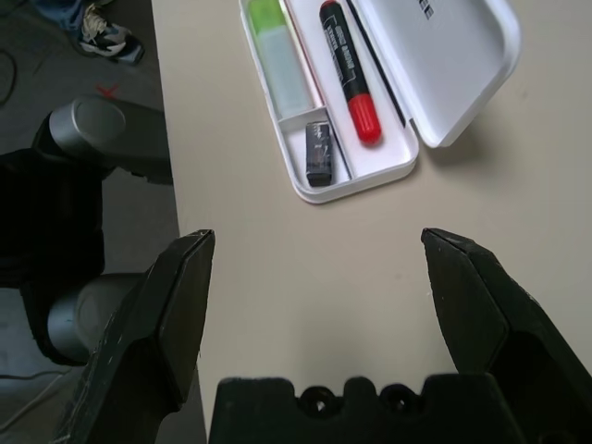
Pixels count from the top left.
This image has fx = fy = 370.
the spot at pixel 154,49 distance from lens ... 1318 mm
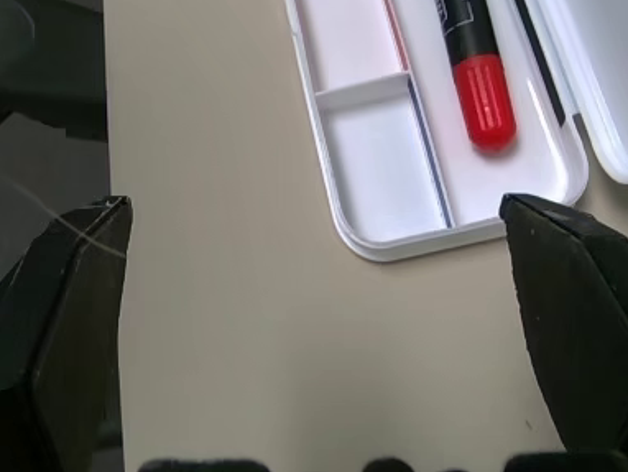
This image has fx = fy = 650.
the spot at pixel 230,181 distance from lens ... 246 mm
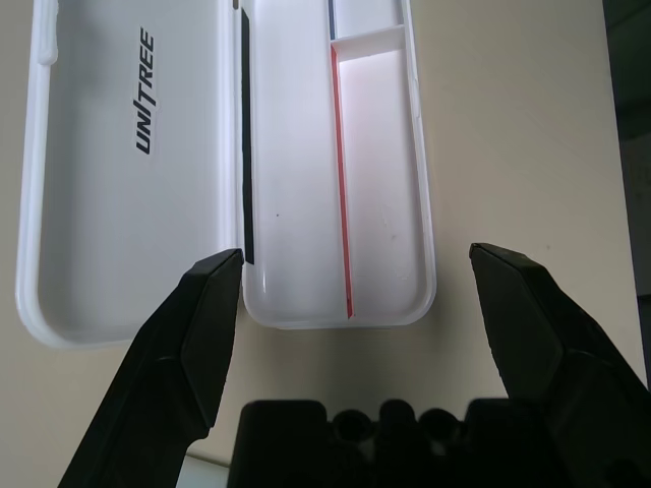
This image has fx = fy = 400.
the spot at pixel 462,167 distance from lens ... 182 mm
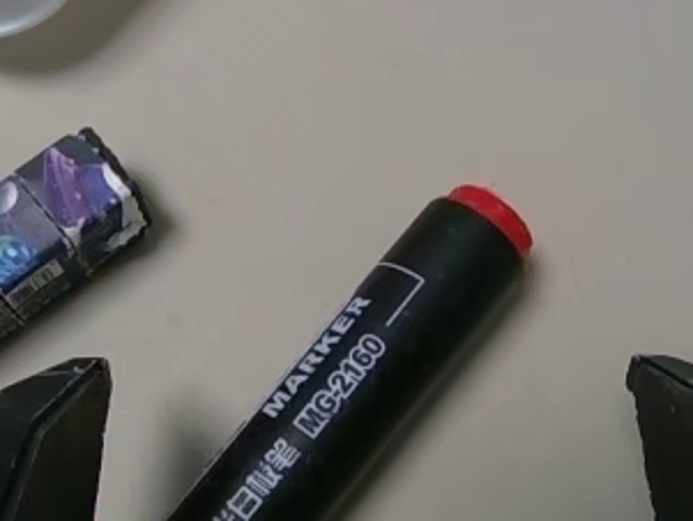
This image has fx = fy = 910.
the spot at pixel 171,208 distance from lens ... 156 mm
